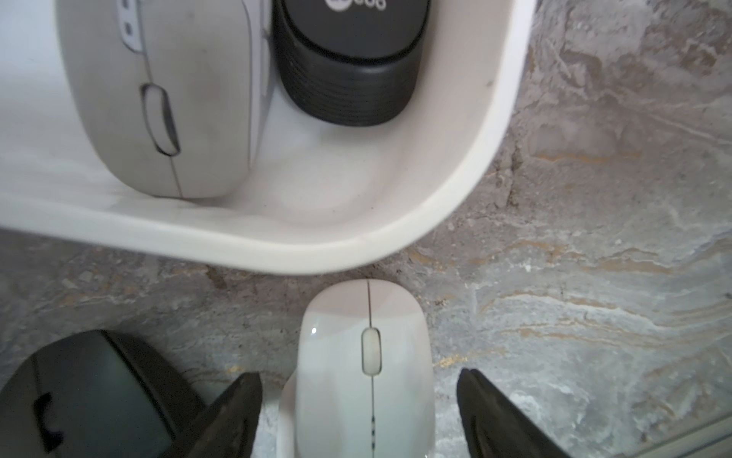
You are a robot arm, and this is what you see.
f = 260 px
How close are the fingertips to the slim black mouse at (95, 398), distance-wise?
9.5 cm
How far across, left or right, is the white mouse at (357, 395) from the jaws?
Left 0.1 cm
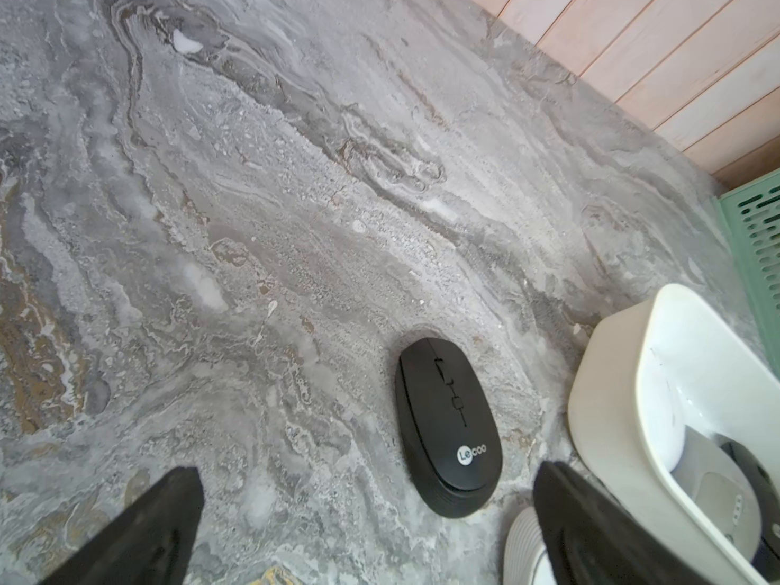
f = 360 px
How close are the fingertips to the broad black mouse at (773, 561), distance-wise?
36.4 cm
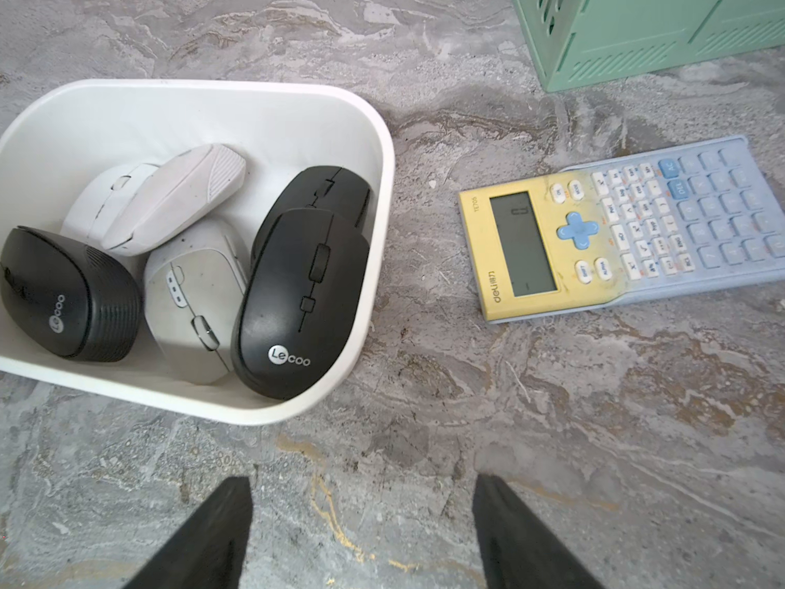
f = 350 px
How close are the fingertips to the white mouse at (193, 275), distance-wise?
15.6 cm
